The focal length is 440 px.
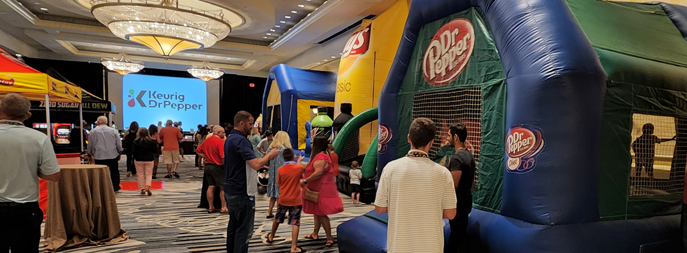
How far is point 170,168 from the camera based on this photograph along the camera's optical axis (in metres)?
11.5

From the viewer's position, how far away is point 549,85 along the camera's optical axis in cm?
294

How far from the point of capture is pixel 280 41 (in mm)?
15152

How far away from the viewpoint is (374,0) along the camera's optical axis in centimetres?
982

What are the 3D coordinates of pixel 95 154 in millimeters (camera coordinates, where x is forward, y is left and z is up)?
(8288, 4132, -484)

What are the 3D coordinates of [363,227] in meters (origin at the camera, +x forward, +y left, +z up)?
(4.05, -0.20, -0.93)

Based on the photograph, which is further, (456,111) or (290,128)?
(290,128)

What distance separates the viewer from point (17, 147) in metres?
2.81

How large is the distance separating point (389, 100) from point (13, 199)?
10.8 feet

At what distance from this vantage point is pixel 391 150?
488 cm

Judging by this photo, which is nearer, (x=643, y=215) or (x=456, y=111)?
(x=643, y=215)

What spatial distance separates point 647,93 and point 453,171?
179 cm

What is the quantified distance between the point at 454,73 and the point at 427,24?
2.57 ft

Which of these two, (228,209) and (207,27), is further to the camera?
(207,27)

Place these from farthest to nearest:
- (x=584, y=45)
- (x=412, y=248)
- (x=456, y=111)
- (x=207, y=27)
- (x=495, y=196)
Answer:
1. (x=207, y=27)
2. (x=456, y=111)
3. (x=495, y=196)
4. (x=584, y=45)
5. (x=412, y=248)

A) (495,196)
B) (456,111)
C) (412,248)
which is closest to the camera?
(412,248)

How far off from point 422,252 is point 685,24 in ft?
13.4

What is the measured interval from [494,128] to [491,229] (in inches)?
33.0

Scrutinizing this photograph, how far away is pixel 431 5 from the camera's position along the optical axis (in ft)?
14.5

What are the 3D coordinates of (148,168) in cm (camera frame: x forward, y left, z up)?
(864, 344, -77)

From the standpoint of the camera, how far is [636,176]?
337 cm

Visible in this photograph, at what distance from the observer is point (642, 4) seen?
4275mm

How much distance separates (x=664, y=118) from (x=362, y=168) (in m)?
3.56
